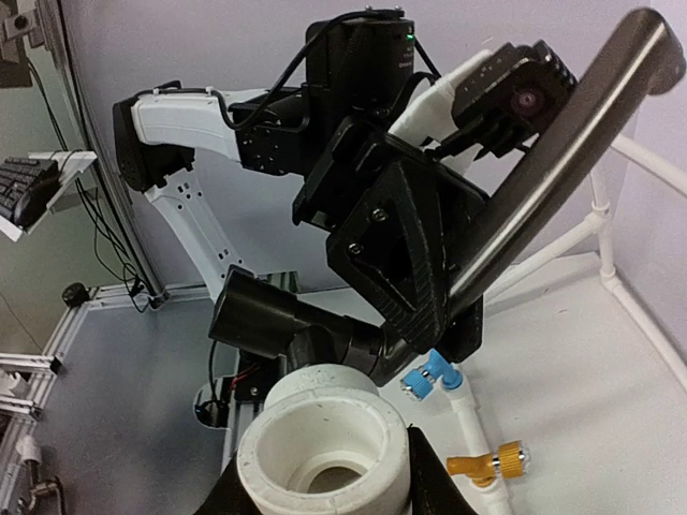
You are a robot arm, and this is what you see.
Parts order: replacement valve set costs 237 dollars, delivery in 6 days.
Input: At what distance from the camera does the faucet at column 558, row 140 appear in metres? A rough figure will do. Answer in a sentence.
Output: Along the camera's viewing axis, the faucet at column 558, row 140 is 0.10 m out.
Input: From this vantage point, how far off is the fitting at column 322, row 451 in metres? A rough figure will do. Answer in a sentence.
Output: Relative to the camera, the fitting at column 322, row 451 sits at a depth of 0.08 m.
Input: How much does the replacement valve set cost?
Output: 237 dollars
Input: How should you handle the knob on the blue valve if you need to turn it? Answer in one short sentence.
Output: Grip the knob gently around its rim and turn it slowly without bending the pipe it's on.
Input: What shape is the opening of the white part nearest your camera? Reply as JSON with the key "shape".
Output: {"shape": "round"}
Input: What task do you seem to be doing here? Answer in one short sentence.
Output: I seem to be handling pipe parts together with another robot arm.
